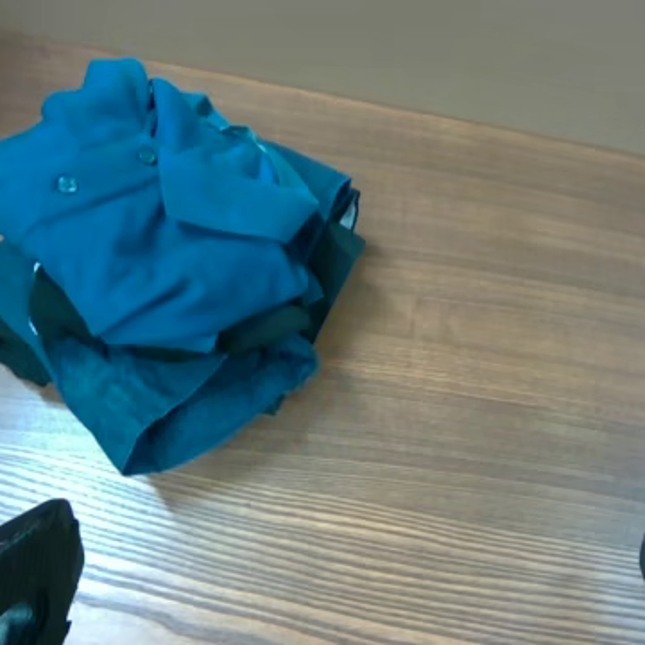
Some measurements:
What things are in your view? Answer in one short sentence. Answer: I can see a pile of blue and dark green clothing on a wood-grain surface, with dark gripper parts at the edges.
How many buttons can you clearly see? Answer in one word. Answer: Two
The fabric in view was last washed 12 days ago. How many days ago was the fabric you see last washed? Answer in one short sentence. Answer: It was last washed 12 days ago.
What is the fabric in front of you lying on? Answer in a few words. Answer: A brown wood-grain surface
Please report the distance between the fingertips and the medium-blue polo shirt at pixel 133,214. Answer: 35.1 cm
